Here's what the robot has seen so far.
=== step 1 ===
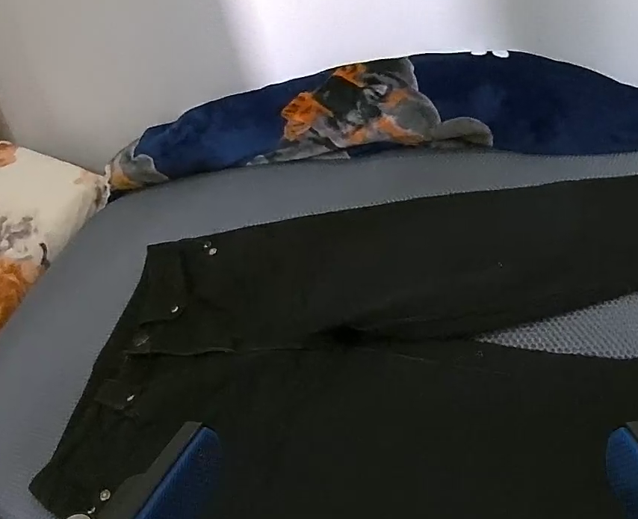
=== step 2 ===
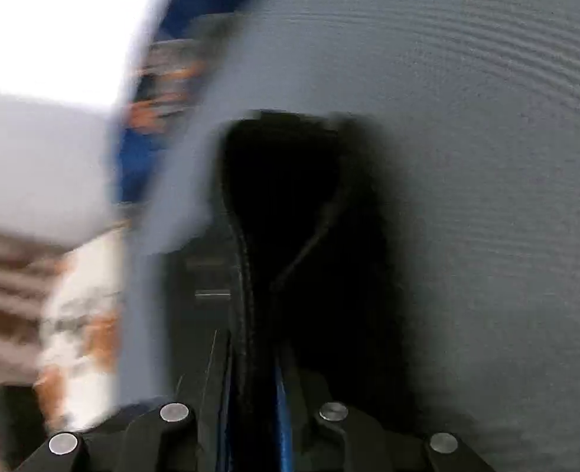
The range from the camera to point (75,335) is 829 mm.
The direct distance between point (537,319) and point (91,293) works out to 991 mm.
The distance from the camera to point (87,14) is 473 mm.
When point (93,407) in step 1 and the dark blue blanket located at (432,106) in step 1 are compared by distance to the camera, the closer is point (93,407) in step 1.
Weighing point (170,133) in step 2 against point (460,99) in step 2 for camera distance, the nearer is point (460,99) in step 2.
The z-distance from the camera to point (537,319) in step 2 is 81 mm.
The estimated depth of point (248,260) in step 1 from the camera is 494 mm.
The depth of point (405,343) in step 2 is 120 mm.
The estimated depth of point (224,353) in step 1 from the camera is 389 mm.
